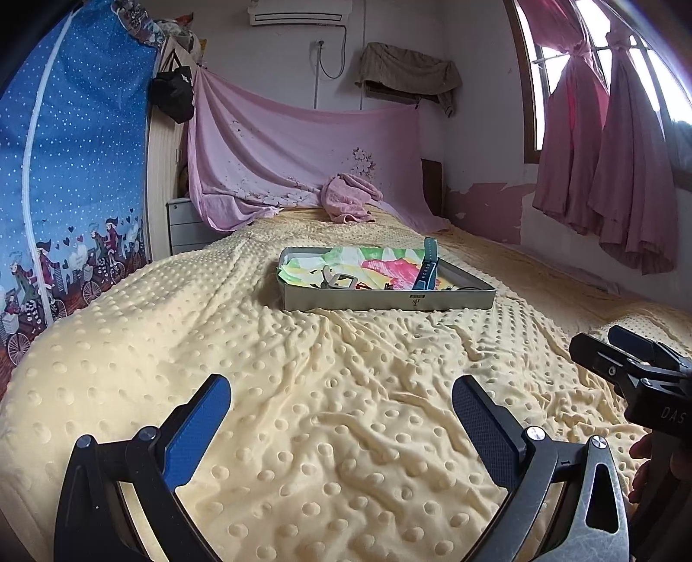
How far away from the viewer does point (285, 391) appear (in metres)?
0.207

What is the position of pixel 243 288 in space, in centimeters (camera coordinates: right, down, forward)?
(-14.8, -1.9, 38.2)

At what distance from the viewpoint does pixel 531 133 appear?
3.015ft

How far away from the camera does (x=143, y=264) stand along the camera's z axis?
3.298 ft

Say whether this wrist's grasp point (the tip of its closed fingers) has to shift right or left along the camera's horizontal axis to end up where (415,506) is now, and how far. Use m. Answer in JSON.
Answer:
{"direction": "right", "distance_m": 0.045}

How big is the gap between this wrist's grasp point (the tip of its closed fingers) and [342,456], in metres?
0.078

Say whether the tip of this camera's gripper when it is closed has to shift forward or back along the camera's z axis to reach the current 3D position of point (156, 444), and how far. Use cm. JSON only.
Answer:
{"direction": "back", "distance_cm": 7.4}

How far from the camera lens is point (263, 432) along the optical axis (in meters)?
0.171

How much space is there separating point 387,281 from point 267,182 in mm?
1286

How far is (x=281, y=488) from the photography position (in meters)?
0.136

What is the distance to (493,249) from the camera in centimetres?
114.7

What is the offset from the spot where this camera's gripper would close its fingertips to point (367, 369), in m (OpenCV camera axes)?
(0.026, 0.032, 0.123)

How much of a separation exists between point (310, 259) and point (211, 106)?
1649mm

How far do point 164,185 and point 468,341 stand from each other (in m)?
1.623

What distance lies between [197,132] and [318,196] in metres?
0.939

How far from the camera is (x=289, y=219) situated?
1293mm

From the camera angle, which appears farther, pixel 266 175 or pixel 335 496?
pixel 266 175

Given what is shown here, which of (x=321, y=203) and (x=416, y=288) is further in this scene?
(x=321, y=203)

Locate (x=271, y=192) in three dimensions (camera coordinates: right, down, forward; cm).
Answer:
(-40.6, -62.6, 140.8)

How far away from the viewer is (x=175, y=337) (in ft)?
0.729

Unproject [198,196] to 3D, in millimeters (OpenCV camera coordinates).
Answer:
(-807, -587, 1258)

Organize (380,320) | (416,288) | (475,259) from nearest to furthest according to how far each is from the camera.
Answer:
1. (380,320)
2. (416,288)
3. (475,259)

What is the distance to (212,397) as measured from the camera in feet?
0.291

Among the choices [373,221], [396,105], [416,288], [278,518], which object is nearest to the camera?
[278,518]

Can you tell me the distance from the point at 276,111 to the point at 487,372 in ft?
6.451

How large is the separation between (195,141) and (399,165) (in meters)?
1.426
